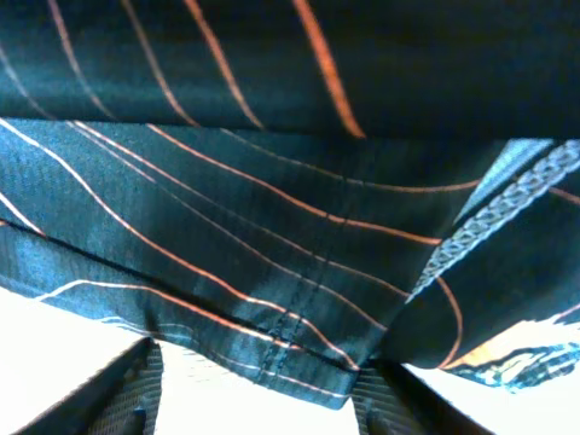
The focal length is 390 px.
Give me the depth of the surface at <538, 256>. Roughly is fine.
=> about 7 centimeters
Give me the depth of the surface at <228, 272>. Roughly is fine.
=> about 8 centimeters
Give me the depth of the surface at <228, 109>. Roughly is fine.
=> about 5 centimeters
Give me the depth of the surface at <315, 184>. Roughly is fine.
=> about 7 centimeters
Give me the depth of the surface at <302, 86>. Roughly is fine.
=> about 5 centimeters
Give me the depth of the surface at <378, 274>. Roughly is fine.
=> about 7 centimeters
